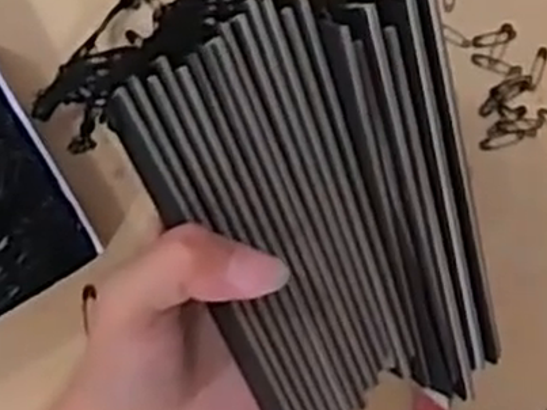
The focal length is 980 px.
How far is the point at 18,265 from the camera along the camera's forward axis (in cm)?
35.7

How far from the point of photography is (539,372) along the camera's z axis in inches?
15.53

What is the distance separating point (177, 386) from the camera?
0.32 m

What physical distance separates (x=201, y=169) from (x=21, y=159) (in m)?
0.09

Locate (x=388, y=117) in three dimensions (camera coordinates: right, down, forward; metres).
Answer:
(0.036, -0.027, 0.304)

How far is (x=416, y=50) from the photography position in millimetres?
296

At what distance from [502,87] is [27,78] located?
0.19 metres

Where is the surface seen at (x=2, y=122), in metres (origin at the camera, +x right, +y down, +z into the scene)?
(-0.096, -0.029, 0.347)

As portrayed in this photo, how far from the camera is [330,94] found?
0.31 metres

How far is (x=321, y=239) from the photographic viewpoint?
311mm

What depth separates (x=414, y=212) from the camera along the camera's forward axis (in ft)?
1.02

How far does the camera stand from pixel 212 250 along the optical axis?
28.8 centimetres

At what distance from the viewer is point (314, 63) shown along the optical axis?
0.31 meters

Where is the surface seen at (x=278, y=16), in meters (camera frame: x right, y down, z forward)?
(0.002, -0.059, 0.305)
